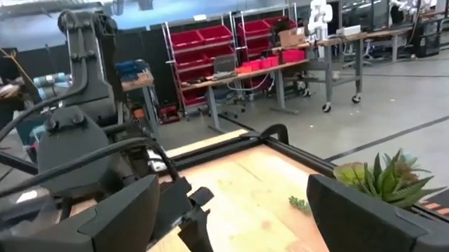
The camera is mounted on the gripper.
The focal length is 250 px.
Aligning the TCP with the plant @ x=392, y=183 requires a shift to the right.
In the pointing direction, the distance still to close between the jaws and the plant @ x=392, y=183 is 17.4 cm.
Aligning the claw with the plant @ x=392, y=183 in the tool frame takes 21.7 cm to the right and 10.1 cm down.
